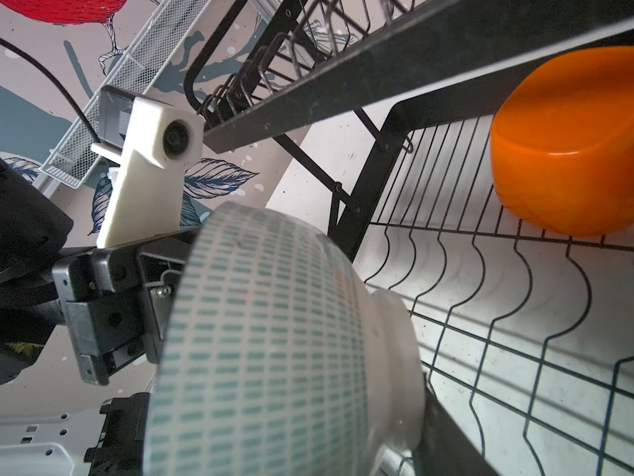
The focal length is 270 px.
Identify whether the orange bowl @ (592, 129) is left or right of the gripper in the image. Answer in a sentence.
Answer:
To reach the orange bowl, the hand has to go right.
What vertical jog, in the end effector's frame, puts the fingertips in line with the orange bowl? Answer in a sentence.
Answer:
Aligning the fingers with the orange bowl, as seen in the wrist camera, takes a vertical move of 2.6 inches up.
